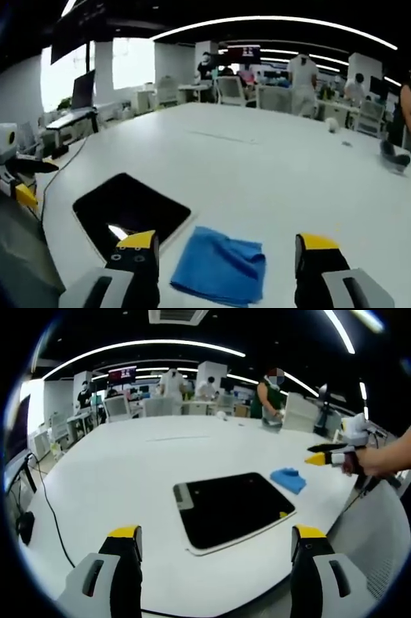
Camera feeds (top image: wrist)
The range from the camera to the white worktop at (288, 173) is 35.5 centimeters.
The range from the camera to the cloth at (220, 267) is 15.7 centimeters.
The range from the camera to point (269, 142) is 52.8 centimeters.
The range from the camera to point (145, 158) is 44.6 centimeters.
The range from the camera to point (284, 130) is 66.2 centimeters.
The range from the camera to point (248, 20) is 346.0 centimeters.
